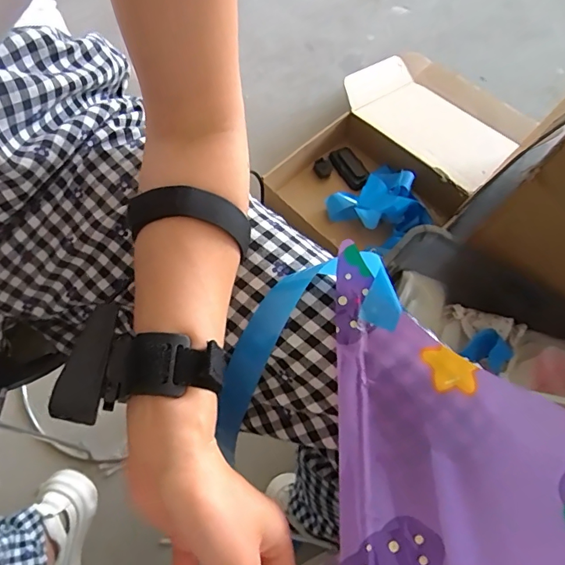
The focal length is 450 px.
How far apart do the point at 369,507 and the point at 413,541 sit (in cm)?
3.2

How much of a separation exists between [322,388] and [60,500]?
511 millimetres

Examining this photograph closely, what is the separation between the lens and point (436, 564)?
0.279 meters

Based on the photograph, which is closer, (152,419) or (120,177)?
(152,419)

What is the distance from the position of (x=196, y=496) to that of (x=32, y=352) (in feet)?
0.856

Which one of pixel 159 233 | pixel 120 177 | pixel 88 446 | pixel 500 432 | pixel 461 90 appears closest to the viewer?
pixel 159 233

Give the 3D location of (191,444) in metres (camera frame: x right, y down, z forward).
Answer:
(-0.049, 0.085, 0.234)

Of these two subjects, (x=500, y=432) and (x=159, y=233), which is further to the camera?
(x=500, y=432)

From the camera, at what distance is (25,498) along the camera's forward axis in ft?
2.256

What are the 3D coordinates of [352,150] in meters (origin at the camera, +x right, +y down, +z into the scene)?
(0.146, -0.289, 0.996)

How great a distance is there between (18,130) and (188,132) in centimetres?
12.7

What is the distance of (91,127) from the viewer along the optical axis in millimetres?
329

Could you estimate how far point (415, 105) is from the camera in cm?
109.6

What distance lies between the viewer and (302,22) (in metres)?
1.252

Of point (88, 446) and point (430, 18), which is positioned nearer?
point (88, 446)

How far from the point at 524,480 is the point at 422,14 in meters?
1.256

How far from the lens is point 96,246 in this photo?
1.080ft

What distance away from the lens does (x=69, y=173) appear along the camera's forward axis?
32.4 centimetres

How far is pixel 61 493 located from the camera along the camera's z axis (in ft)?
1.999

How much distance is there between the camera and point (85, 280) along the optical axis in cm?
33.3

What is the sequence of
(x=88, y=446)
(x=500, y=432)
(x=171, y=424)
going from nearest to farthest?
(x=171, y=424) < (x=500, y=432) < (x=88, y=446)

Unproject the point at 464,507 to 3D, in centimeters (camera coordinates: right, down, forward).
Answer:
(10.4, 13.2, 28.7)

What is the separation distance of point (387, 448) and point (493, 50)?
3.919 feet
